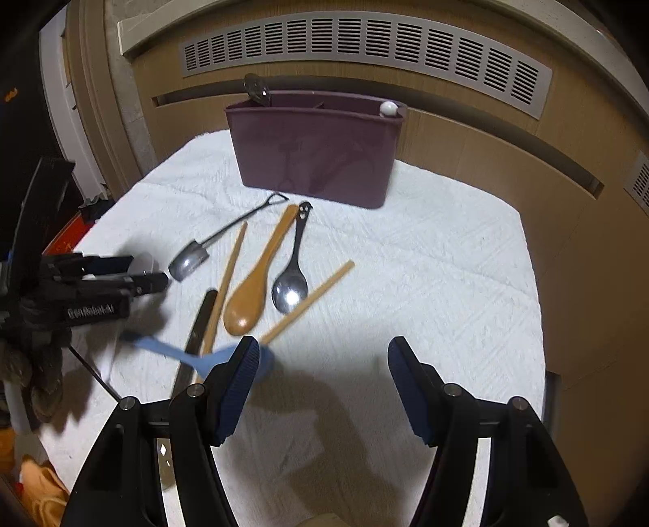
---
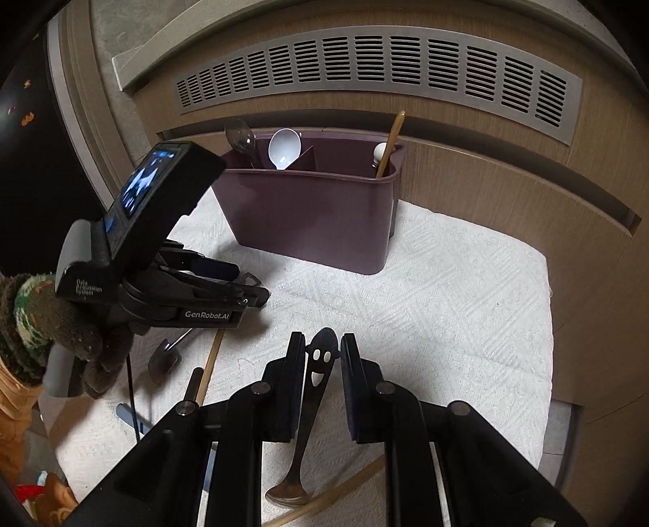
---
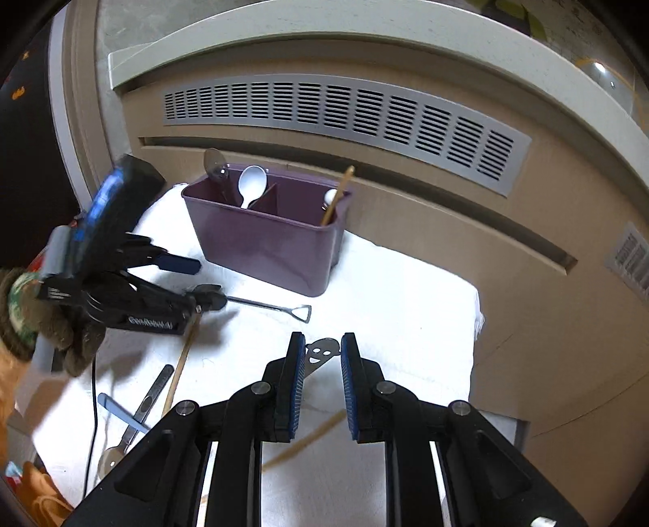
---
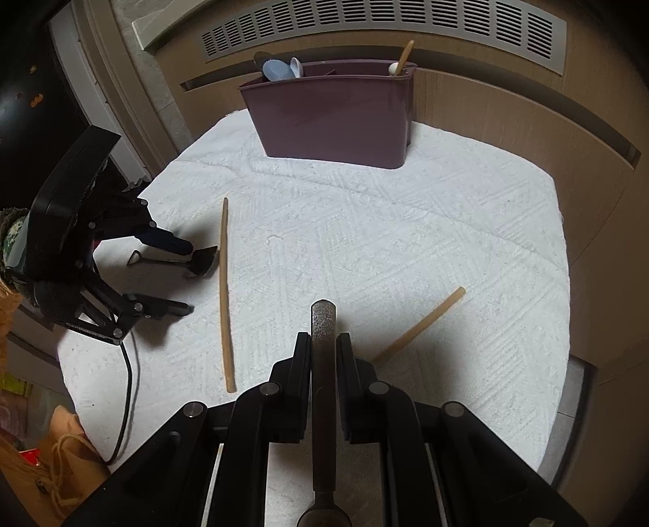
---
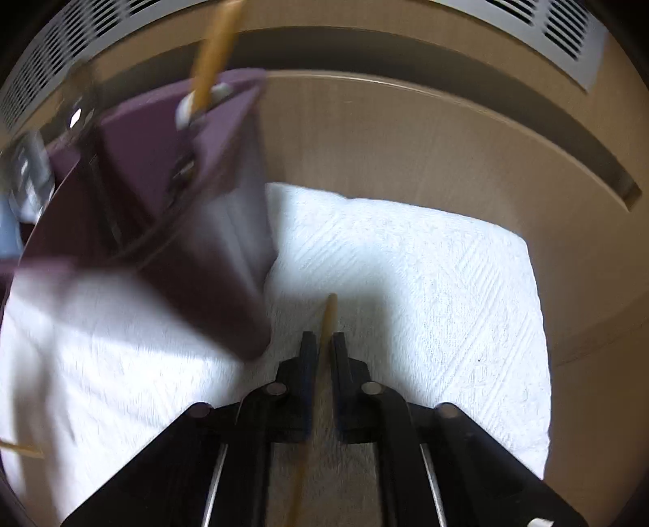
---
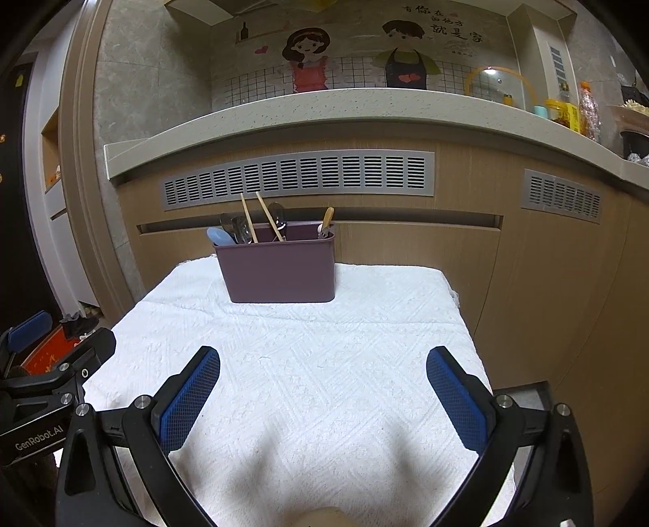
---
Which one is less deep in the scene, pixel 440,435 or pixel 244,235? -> Pixel 440,435 is nearer the lens.
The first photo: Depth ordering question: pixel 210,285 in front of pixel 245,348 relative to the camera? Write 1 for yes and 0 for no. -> 0
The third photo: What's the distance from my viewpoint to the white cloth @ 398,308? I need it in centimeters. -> It's roughly 28.5 centimetres from the lens.
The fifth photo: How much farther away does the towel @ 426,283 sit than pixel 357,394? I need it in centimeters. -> Close to 6.5 centimetres.
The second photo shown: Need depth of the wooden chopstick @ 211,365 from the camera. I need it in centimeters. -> I'd say 19.4 centimetres.
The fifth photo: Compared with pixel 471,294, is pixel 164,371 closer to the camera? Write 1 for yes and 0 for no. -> 1
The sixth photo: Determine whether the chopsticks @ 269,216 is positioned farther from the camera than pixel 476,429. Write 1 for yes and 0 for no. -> 1
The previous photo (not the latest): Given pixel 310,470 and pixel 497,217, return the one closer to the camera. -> I'd say pixel 310,470.
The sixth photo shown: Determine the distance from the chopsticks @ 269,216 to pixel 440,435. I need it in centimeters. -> roughly 38.5 centimetres
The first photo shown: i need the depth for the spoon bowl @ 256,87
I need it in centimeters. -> Its depth is about 23.9 centimetres.
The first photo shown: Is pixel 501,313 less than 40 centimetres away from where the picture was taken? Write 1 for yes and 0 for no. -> 1
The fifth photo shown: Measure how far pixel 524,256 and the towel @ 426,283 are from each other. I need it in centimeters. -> approx 10.7 centimetres
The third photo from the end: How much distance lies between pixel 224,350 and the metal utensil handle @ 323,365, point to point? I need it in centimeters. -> ~10.6 centimetres
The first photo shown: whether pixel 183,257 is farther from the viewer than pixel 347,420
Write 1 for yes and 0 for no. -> 1
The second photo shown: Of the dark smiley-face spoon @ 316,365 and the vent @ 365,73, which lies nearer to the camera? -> The dark smiley-face spoon.
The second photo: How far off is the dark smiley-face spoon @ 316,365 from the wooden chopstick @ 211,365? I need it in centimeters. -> About 12.1 centimetres.
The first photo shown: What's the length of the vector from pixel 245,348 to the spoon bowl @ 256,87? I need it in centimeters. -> Close to 30.3 centimetres.
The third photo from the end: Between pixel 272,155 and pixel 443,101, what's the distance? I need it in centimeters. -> The distance is about 23.6 centimetres.
